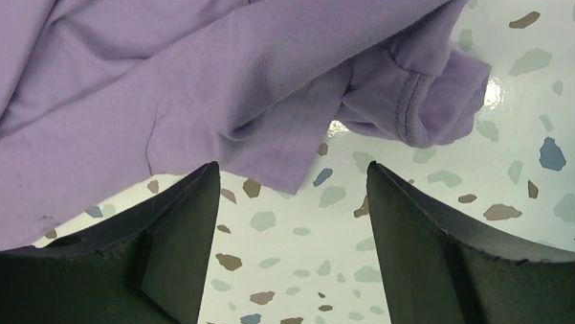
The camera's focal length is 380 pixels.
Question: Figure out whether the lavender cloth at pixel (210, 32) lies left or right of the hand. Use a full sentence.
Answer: For alignment with the lavender cloth at pixel (210, 32), the direction of travel is left.

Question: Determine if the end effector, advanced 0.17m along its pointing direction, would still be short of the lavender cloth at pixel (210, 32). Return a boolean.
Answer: False

